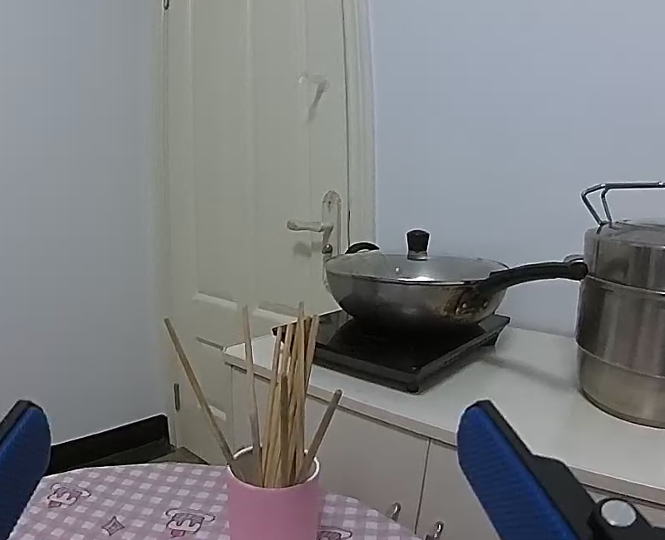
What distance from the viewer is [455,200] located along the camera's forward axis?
3.529 ft

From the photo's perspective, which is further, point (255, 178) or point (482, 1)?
point (255, 178)

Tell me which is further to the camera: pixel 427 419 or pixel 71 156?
pixel 71 156

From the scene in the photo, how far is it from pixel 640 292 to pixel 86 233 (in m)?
1.687

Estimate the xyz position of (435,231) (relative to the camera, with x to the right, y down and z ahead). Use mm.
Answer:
(229, -84, 1118)

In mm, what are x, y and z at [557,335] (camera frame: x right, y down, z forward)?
(455, 130, 961)

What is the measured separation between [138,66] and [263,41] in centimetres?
64.6

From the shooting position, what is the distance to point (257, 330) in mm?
1554

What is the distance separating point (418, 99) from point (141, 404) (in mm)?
1557

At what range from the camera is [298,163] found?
1.362 metres

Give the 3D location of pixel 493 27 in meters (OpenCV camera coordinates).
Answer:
(0.350, -0.496, 0.951)

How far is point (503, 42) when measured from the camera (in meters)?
0.944

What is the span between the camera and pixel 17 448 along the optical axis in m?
0.080

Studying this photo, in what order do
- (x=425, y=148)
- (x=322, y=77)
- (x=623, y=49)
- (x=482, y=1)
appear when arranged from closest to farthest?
(x=623, y=49)
(x=482, y=1)
(x=425, y=148)
(x=322, y=77)

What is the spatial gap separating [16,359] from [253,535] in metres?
1.512

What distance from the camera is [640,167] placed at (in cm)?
80.7

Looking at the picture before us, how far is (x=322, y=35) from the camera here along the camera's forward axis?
1.243 metres

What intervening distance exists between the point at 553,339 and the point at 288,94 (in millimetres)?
923

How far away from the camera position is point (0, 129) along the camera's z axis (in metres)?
1.387

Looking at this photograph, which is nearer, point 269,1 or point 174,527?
point 174,527

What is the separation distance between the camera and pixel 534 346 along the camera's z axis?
888mm

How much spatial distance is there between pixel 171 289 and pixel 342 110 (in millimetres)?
1011

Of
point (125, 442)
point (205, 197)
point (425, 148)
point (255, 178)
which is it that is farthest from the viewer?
point (125, 442)
